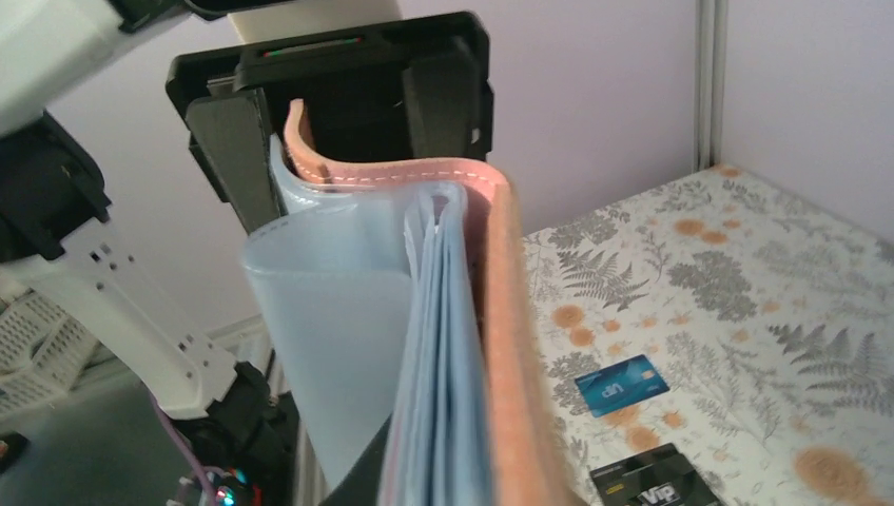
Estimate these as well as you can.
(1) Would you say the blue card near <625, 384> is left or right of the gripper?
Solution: Right
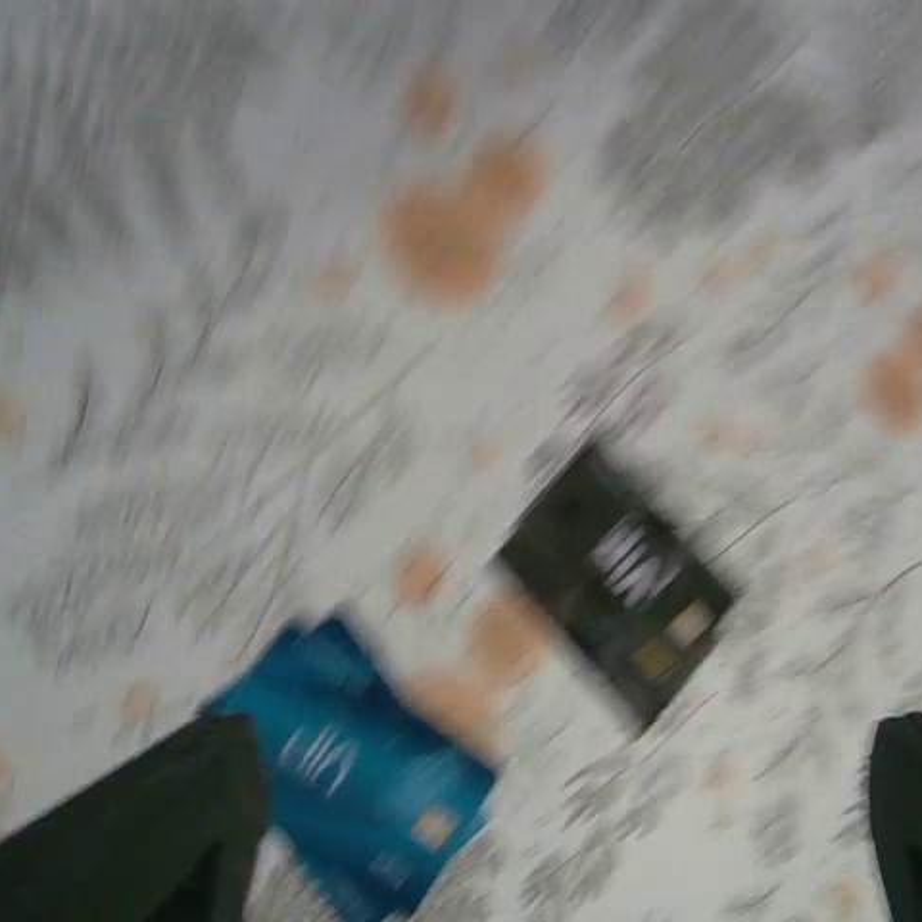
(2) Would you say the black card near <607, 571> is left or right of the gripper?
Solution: Right
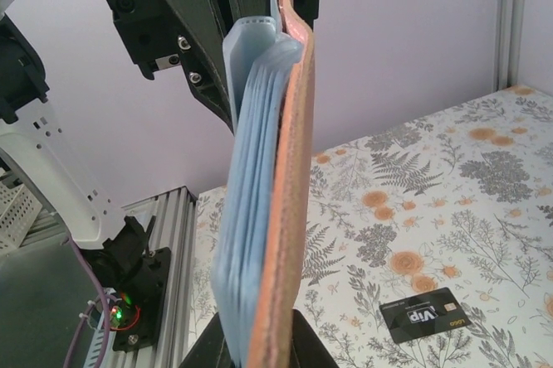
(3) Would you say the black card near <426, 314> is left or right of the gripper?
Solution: Right
